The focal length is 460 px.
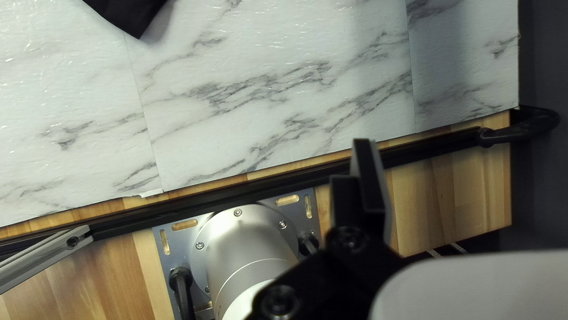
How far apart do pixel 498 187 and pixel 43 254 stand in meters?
0.553

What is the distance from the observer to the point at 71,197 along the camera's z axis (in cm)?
47.9

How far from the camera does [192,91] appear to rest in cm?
48.2

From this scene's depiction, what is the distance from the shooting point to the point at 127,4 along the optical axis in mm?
432

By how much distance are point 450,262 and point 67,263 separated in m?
0.505

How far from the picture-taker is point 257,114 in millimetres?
506

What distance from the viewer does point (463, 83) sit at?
0.561 meters

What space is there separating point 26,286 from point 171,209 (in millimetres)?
167

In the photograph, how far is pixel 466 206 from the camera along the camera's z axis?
621 millimetres

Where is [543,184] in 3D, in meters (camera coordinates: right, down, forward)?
(0.385, 0.037, 0.666)

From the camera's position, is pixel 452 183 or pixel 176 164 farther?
pixel 452 183

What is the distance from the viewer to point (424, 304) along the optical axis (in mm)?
72

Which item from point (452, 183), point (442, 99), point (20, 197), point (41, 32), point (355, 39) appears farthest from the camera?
point (452, 183)

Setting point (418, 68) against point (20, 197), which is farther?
point (418, 68)

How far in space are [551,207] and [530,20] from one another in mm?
275

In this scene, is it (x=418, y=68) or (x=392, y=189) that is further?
(x=392, y=189)

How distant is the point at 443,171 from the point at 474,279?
1.807 ft

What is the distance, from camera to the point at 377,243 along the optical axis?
0.342 feet

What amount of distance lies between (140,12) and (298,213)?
277mm

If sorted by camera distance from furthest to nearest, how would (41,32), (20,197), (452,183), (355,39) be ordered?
(452,183) → (355,39) → (20,197) → (41,32)

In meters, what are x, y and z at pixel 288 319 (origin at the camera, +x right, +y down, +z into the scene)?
(0.001, 0.032, 0.093)

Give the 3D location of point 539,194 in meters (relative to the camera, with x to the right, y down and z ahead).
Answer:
(0.386, 0.053, 0.678)

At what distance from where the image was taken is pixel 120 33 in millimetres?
451
